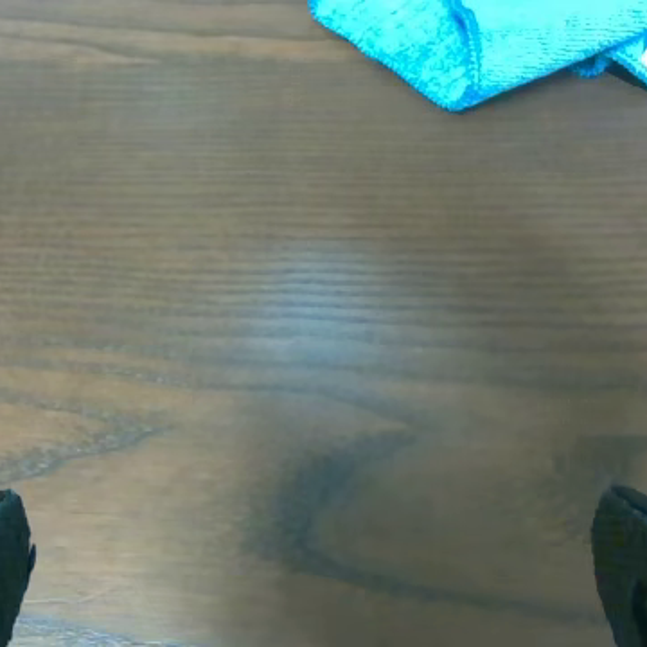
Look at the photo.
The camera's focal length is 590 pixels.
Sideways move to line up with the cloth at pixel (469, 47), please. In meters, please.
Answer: 0.072 meters right
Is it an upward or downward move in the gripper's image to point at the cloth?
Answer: up
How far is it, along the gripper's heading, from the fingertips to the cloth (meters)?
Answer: 0.211 meters
